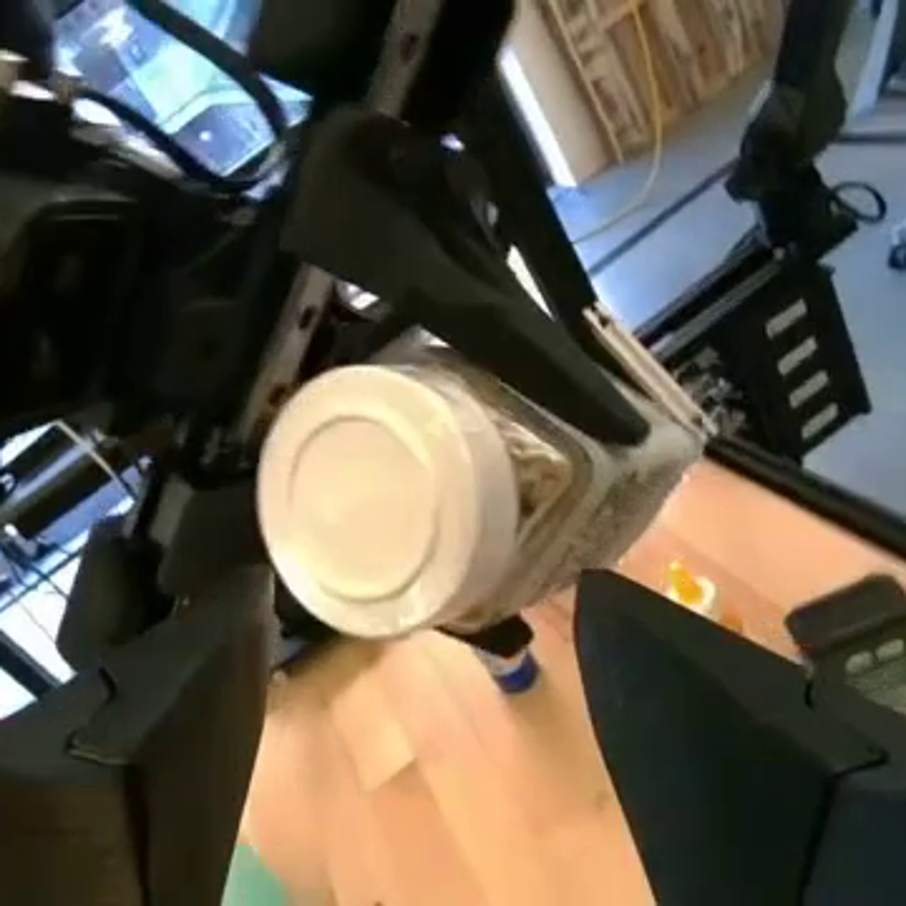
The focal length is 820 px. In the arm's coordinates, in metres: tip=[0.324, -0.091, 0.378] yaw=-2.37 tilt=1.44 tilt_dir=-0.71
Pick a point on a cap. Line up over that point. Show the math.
Cap: at (386, 499)
Where the gripper would land: below the picture
Gap right in the picture ≈ -0.004 m
Gap up in the picture ≈ 0.028 m
Picture right, in the arm's axes = (cos(yaw), sin(yaw)) = (cos(-2.37), sin(-2.37)) = (-0.717, -0.697)
Picture up, in the arm's axes = (-sin(yaw), cos(yaw)) = (0.697, -0.717)
Move = gap right × picture right + gap up × picture up = -0.004 × (-0.717, -0.697) + 0.028 × (0.697, -0.717) = (0.022, -0.017) m
New position = tip + move = (0.324, -0.091) + (0.022, -0.017) = (0.346, -0.108) m
Distance to move = √(0.022² + (-0.017)²) = 0.028 m
Lined up to begin with (within 0.02 m)? 0.028 ≥ 0.02, so no
